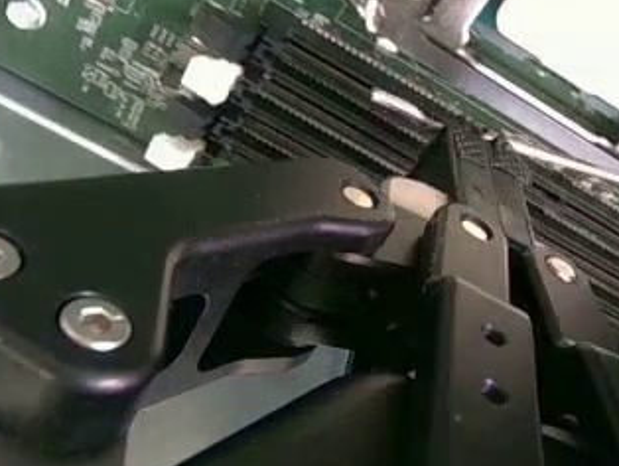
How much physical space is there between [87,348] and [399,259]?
0.173 ft

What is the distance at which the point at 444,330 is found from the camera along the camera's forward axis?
8.7 centimetres

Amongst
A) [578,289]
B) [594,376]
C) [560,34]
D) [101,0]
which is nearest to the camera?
[594,376]

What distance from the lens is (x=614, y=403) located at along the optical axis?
0.087 meters

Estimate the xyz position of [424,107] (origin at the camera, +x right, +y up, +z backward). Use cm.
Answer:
(2.5, 2.7, -16.7)

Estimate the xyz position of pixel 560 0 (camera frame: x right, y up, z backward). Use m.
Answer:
(0.047, 0.043, -0.140)

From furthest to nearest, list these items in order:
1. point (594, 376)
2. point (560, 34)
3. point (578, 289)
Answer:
1. point (560, 34)
2. point (578, 289)
3. point (594, 376)

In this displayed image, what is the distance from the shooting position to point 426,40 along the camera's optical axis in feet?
0.506

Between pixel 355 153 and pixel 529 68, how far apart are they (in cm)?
4.3

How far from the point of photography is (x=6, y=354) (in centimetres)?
6.8

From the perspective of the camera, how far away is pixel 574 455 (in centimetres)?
8.7

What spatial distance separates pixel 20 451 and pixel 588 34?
0.392 ft

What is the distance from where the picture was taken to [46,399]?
0.223 feet

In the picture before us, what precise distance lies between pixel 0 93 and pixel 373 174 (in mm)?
83

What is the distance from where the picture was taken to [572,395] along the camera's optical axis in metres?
0.096

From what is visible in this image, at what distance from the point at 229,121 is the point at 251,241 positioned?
0.240 feet

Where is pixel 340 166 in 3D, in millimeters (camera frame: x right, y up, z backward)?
(5, 10, -116)

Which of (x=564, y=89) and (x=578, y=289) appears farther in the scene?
(x=564, y=89)

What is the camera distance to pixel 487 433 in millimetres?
75

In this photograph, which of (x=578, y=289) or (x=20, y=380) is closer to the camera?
(x=20, y=380)

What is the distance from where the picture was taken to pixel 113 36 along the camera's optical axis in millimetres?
171

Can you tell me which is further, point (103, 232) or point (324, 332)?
point (324, 332)
